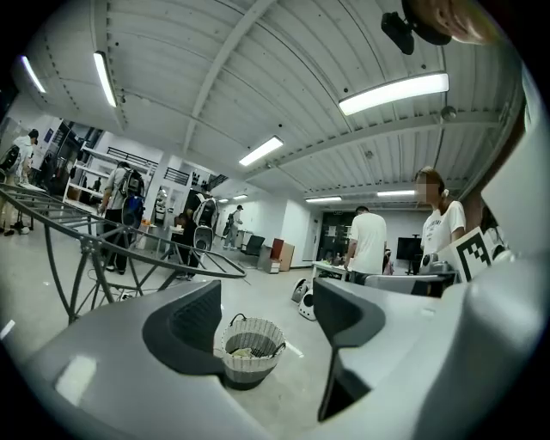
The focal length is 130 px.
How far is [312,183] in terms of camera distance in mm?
3926

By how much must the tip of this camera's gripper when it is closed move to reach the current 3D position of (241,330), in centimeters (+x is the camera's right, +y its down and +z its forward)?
(-22.2, 78.4, 65.3)

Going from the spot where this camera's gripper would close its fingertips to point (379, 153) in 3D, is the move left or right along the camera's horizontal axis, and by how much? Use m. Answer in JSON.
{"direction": "right", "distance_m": 2.078}

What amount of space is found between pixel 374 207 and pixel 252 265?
4760 millimetres

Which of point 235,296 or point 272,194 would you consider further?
point 272,194

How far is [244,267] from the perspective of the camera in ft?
11.604

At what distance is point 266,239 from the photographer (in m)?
4.580

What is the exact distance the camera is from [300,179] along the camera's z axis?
12.626 feet

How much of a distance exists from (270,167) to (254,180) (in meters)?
1.706

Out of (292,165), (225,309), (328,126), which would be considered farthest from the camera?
(292,165)

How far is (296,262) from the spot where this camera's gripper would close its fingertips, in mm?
4990

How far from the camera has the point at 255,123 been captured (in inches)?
78.42

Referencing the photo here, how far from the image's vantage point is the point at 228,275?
543 millimetres

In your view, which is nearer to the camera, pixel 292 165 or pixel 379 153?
pixel 379 153

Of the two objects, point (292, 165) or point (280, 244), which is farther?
point (280, 244)

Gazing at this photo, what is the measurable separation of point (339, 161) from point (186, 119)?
10.907 ft

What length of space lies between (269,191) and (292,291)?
361.3 cm

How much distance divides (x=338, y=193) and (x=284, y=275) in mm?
3016

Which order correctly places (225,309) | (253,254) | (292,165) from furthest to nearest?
(253,254)
(292,165)
(225,309)

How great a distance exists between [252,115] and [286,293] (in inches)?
129.63

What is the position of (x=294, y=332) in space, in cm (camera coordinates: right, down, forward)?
(27.9, 132.9, 119.1)

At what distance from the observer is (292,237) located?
14.807 ft

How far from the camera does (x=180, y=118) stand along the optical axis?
1918 millimetres

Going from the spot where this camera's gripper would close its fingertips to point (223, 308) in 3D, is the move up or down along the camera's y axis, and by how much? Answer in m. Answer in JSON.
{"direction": "down", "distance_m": 1.135}

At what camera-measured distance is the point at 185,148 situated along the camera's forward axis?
272.1 cm

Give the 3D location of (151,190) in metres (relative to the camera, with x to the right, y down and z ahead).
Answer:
(-2.975, -0.676, 2.550)

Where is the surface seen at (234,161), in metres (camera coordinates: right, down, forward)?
(-1.043, -1.608, 3.527)
